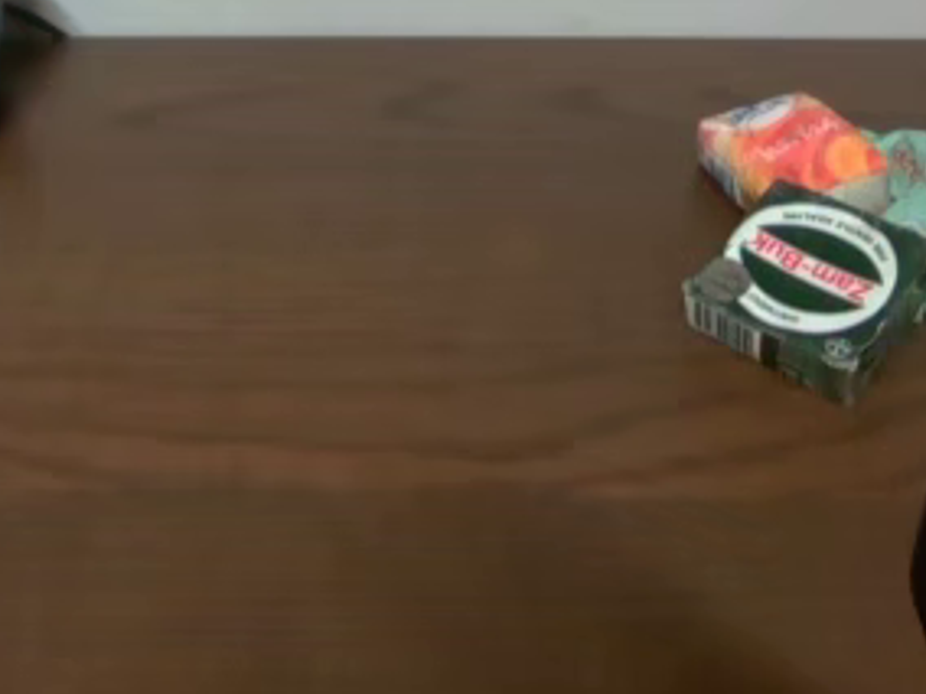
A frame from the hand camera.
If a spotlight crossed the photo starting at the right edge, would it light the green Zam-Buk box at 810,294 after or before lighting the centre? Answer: Before
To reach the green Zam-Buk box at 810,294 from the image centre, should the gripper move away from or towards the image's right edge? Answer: Towards
